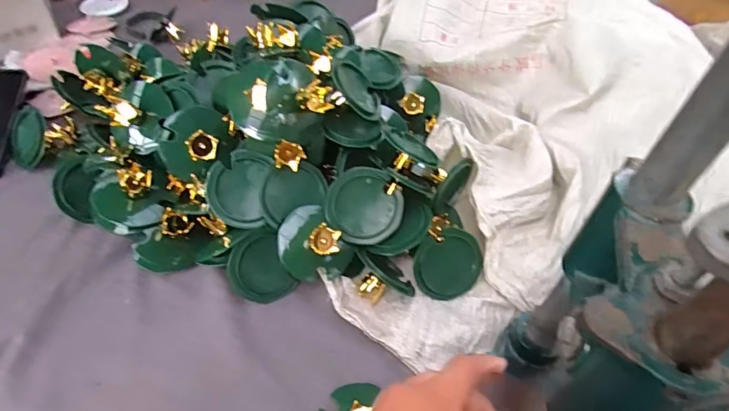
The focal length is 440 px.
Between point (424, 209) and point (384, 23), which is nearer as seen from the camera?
point (424, 209)

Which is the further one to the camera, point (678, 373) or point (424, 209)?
point (424, 209)

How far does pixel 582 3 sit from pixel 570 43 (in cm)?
15.5

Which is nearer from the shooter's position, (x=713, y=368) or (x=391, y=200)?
(x=713, y=368)

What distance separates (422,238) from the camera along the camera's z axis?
0.454m

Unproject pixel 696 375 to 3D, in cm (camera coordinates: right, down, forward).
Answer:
(13.6, 7.0, 18.1)

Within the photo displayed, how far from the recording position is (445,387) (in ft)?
0.913

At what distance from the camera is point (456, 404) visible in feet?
0.897

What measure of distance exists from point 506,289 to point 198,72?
0.414 meters

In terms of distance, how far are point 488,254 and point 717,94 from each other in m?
0.291

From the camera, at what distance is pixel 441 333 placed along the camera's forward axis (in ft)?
1.421

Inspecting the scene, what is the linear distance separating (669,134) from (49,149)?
0.639 metres

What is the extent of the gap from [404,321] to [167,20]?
0.635 meters

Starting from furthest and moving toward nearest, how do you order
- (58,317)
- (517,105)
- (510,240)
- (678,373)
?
(517,105), (510,240), (58,317), (678,373)

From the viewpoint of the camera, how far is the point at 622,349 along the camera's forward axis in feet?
0.615

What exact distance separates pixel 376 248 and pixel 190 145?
0.680ft

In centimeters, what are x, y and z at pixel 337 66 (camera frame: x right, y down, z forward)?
(-2.8, -14.2, 45.0)

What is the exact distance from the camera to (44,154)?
546mm

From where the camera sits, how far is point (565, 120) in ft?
1.967

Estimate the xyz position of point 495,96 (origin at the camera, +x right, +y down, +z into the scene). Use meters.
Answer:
(0.205, -0.171, 0.689)

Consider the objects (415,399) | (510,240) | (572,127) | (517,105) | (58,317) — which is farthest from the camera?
(517,105)

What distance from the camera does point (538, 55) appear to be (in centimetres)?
65.5

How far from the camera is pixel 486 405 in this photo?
1.037 ft
